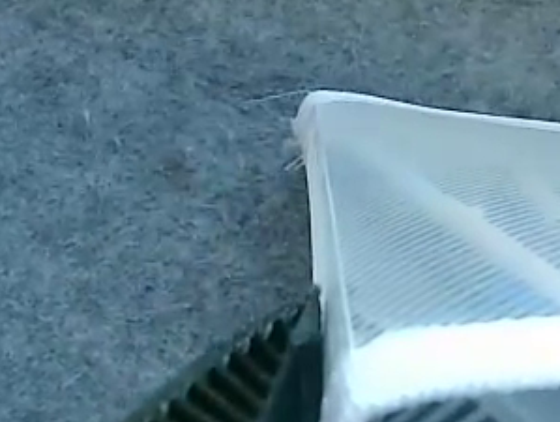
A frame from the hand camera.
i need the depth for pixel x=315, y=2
~0.330m
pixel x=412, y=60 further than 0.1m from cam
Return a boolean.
true
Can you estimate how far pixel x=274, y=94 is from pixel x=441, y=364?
~0.229m
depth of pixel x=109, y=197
~0.310m
